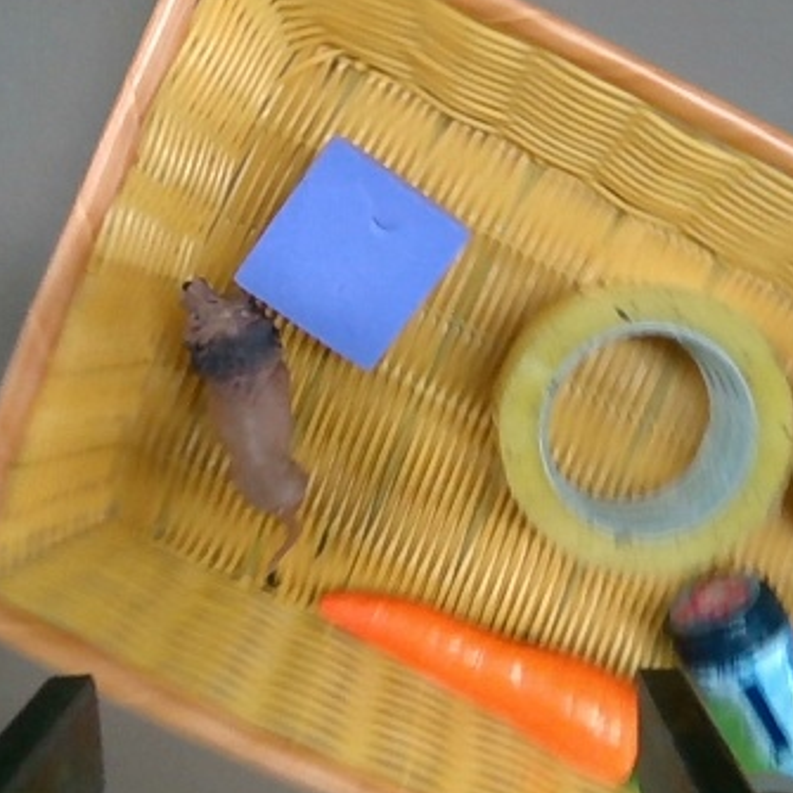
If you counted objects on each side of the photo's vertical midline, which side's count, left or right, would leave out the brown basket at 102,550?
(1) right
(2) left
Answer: (1) right
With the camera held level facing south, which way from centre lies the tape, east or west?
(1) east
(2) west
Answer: (2) west
